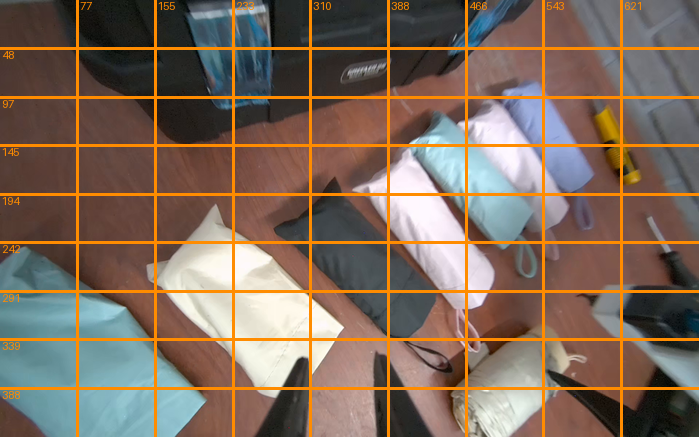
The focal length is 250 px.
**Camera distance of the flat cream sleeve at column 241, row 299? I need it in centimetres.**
approx. 22.2 cm

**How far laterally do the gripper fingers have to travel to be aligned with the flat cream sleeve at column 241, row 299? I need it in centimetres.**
left: 9.3 cm

